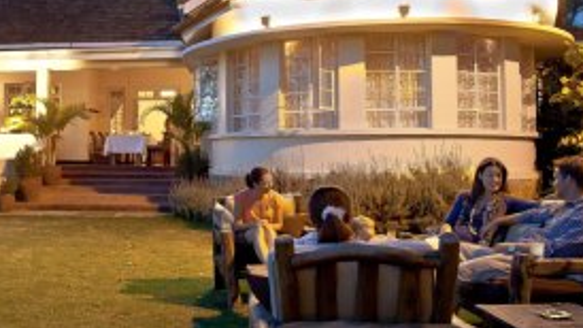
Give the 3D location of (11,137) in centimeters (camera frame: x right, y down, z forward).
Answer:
(-689, -68, 1651)

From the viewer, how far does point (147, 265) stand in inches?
329

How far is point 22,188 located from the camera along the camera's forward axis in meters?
15.0

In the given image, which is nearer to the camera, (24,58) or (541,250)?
(541,250)

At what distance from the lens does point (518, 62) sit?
14.1 meters

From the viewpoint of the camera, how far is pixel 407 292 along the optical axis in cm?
300

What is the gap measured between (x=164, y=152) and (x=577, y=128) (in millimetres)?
10141

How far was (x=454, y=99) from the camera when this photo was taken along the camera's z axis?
43.7ft

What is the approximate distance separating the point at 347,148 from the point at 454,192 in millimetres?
2212

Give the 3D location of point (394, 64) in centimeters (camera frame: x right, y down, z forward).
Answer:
(181, -179, 1331)

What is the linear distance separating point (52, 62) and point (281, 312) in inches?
614

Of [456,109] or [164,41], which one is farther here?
[164,41]

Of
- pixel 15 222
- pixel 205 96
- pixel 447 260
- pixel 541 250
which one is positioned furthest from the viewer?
pixel 205 96

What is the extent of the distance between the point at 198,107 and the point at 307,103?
12.2 feet

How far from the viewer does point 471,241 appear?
21.0 feet

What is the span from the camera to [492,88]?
45.5 ft

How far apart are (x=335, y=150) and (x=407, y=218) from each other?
89.0 inches

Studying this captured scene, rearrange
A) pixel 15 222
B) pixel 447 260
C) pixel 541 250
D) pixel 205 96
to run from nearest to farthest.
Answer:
pixel 447 260 → pixel 541 250 → pixel 15 222 → pixel 205 96

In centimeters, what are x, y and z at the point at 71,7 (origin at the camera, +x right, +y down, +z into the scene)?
(-661, -472, 2049)

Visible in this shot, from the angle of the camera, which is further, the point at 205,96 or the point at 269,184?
the point at 205,96

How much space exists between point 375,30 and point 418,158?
2.40 metres

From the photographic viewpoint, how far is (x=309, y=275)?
2985 mm

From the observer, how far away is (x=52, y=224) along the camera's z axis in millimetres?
12237
